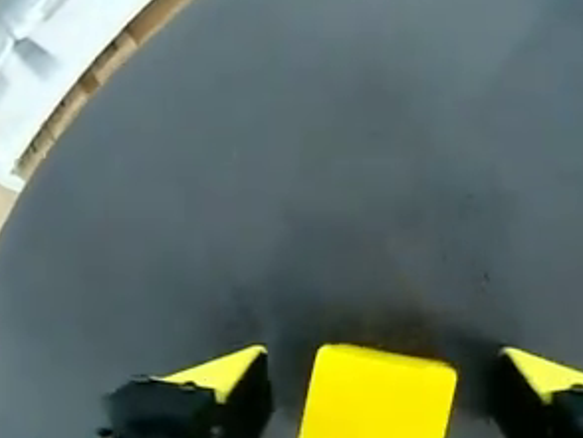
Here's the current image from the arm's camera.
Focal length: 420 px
Need depth of the worktop @ (383, 111) from the camera. Use cm. Answer in JSON.
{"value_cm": 13.3}
If I'm looking through this camera, how far away is the spot at (532, 165)? Use cm. Answer in JSON.
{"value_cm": 11.4}
More than 10 centimetres between the camera and the spot at (36, 250)? Answer in JSON.
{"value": true}
Depth reading at the spot at (165, 232)? Use cm. Answer in JSON.
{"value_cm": 14.2}
Depth reading at the spot at (351, 20)? Use cm. Answer in JSON.
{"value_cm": 14.9}
